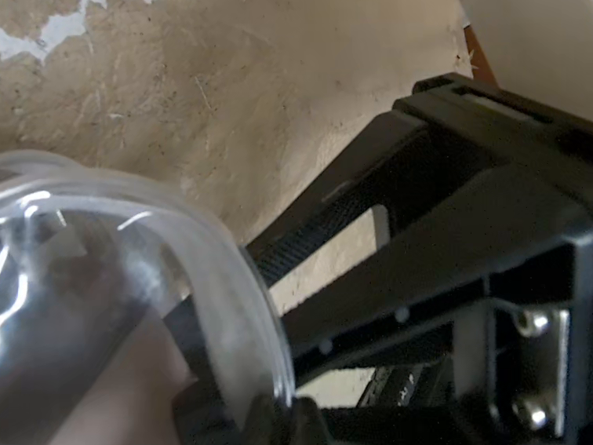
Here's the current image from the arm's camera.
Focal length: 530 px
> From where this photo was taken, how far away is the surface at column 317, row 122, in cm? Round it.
Close to 25 centimetres.
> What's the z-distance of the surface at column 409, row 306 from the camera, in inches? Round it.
4 inches from the camera.
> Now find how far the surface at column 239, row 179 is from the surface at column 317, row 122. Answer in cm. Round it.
roughly 7 centimetres
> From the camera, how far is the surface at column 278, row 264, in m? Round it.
Around 0.13 metres.
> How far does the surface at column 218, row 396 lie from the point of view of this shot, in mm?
104 millimetres.
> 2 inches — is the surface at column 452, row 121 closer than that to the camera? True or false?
False
